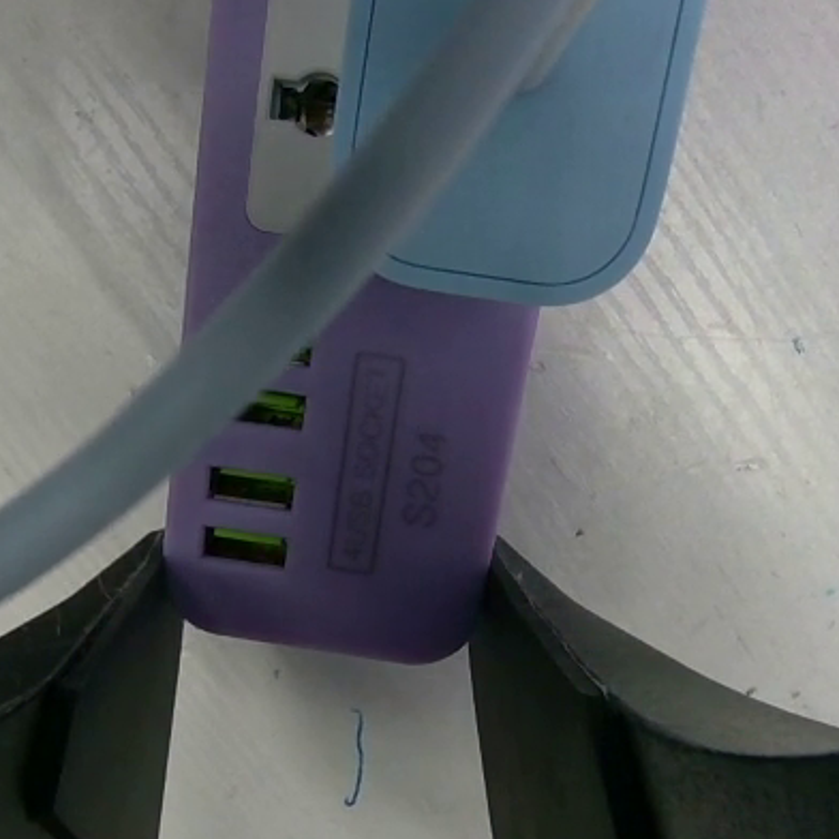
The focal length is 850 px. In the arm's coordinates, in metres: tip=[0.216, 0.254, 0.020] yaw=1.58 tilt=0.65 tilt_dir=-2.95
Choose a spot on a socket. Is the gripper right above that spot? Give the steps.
Socket: at (349, 504)
Where the gripper would land: (326, 553)
Offset right in the picture ≈ 0.007 m
Offset up in the picture ≈ 0.015 m
Picture right, in the arm's axes = (cos(yaw), sin(yaw)) = (cos(1.58), sin(1.58)) = (-0.009, 1.000)
Picture up, in the arm's axes = (-sin(yaw), cos(yaw)) = (-1.000, -0.009)
Move = offset right · picture right + offset up · picture up = 0.007 · (-0.009, 1.000) + 0.015 · (-1.000, -0.009) = (-0.015, 0.007) m
Target = tip + move = (0.216, 0.254) + (-0.015, 0.007) = (0.201, 0.261) m
Length of the move = √((-0.015)² + 0.007²) = 0.017 m
Lined up (within 0.02 m)? 0.017 < 0.02, so yes
